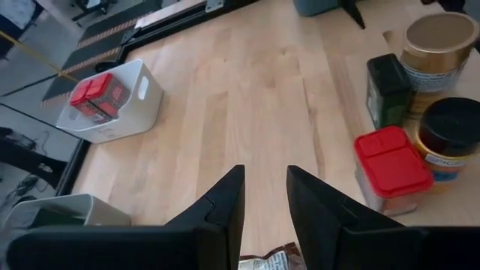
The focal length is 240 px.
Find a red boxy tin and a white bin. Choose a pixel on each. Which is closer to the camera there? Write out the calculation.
Red boxy tin: pixel (394, 176), depth ~ 21.0 cm
White bin: pixel (136, 121), depth ~ 47.5 cm
Comparison: 21.0 < 47.5
Closer to the camera: red boxy tin
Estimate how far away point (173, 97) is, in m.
0.531
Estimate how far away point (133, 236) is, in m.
0.034
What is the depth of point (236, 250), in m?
0.081
